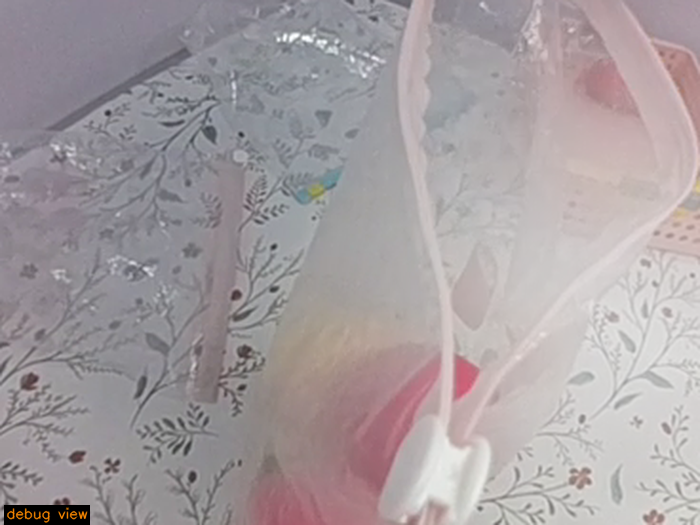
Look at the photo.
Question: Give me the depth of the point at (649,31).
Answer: around 71.1 centimeters

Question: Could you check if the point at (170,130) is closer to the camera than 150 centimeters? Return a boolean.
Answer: true

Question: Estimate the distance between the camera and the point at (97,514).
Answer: around 37.9 centimeters

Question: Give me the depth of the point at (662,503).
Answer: around 40.2 centimeters

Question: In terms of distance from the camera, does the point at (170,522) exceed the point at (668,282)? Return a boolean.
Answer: false

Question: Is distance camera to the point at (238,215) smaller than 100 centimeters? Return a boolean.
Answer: true

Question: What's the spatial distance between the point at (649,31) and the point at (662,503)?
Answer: around 57.5 centimeters

